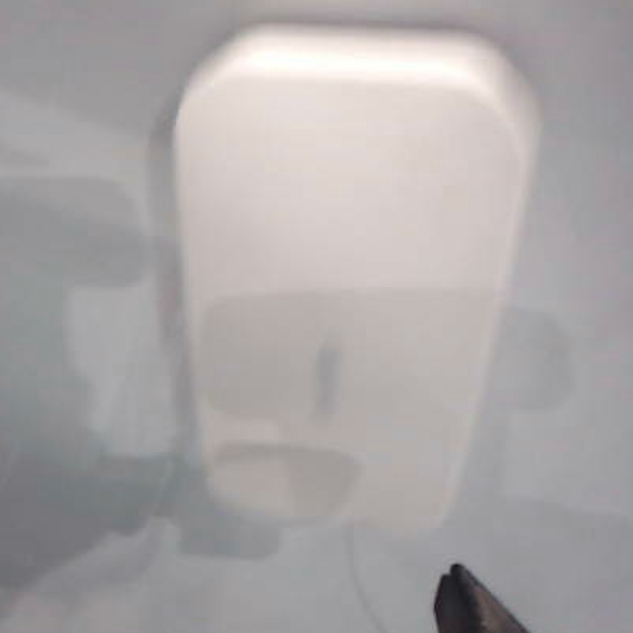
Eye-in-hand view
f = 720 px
* **fingers to the eraser at (351, 265) forward along the gripper's axis:** 2.7 inches
* **the eraser at (351, 265) vertical misalignment, end effector frame:** up: 0.5 inches
* **the eraser at (351, 265) L/R of the jaws:** right
